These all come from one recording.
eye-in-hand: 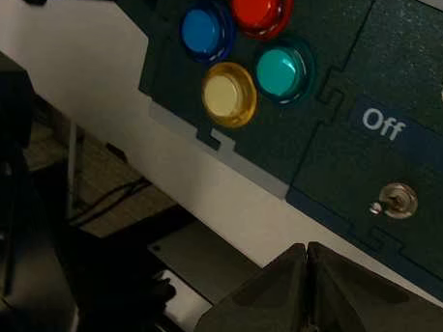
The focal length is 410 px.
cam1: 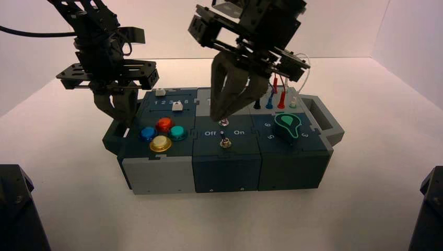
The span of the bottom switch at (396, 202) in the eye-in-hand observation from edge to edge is 1.7 centimeters.
